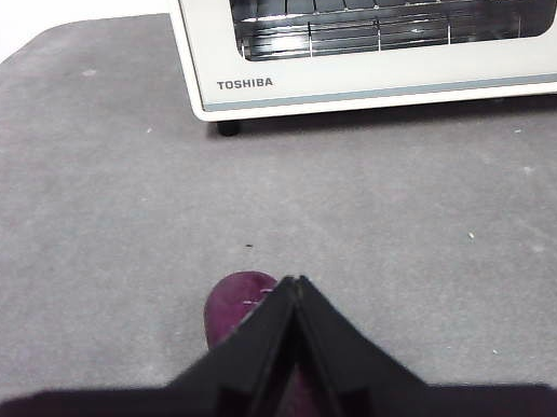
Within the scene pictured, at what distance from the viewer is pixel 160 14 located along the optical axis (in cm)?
72.8

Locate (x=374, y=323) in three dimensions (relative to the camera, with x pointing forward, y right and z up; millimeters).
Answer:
(250, 49, -59)

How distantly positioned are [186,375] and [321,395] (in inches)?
0.93

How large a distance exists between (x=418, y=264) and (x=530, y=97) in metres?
0.228

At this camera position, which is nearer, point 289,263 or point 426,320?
point 426,320

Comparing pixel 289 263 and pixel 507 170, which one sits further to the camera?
pixel 507 170

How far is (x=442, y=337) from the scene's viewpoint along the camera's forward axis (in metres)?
0.239

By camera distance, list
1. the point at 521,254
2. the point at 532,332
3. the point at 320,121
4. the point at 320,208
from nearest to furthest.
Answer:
1. the point at 532,332
2. the point at 521,254
3. the point at 320,208
4. the point at 320,121

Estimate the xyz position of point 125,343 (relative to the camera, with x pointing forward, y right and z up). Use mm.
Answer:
(260, -79, -70)

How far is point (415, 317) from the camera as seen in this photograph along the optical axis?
9.83 inches

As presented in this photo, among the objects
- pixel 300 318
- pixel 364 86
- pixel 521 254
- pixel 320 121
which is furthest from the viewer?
pixel 320 121

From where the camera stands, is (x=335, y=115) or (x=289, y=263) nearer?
(x=289, y=263)

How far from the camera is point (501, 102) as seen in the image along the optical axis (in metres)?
0.409

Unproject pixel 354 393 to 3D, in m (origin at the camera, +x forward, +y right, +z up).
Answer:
(0.063, 0.010, -0.024)

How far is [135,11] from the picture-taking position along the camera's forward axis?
0.745 m

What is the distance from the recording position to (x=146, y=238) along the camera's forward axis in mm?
323

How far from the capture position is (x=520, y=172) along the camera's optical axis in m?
0.332

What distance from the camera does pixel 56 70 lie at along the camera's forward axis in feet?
1.916

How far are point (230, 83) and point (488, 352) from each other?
25.1cm

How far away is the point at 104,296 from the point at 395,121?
0.261m

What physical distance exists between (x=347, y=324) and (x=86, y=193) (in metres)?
0.316

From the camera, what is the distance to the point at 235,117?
1.252 feet

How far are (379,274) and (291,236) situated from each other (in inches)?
2.43
